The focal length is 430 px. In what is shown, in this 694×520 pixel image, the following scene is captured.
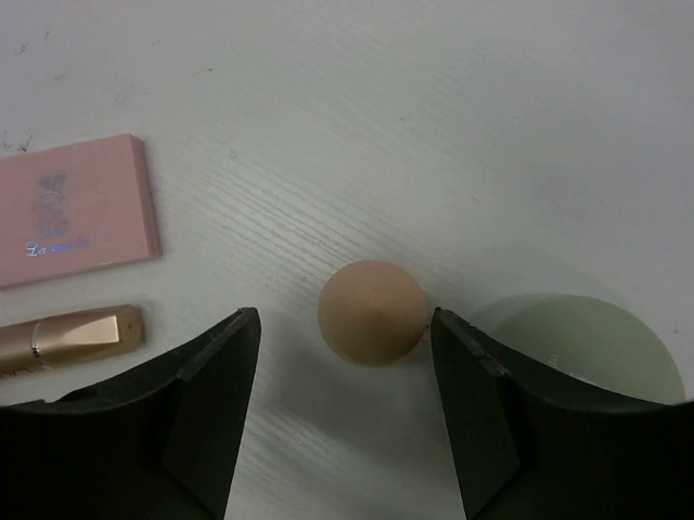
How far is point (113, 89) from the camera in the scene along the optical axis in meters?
0.182

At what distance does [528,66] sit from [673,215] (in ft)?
0.276

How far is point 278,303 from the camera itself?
174 millimetres

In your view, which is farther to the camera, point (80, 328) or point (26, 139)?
point (26, 139)

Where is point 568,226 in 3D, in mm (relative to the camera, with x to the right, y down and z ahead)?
(91, -13, 171)

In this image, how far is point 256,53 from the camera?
7.11 inches

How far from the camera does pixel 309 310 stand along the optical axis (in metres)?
0.173

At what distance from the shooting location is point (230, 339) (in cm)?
11.6

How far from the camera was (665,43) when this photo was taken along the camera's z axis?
175 mm

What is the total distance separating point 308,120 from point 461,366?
0.118 metres

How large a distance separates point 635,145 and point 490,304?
0.291 feet

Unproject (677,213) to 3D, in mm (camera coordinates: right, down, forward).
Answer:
(135, -18, 170)

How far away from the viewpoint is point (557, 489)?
0.062m

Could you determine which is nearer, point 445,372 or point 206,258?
point 445,372

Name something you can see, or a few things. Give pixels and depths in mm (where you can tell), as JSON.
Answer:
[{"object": "peach egg-shaped sponge", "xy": [371, 312]}, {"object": "pale green compact", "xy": [591, 347], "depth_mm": 141}, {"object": "pink palette", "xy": [71, 211], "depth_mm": 172}, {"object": "rose-gold tube", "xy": [71, 337], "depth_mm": 158}]

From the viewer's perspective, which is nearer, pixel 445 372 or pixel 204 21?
pixel 445 372

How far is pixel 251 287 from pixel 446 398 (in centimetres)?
8.8

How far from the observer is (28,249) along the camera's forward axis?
0.562ft
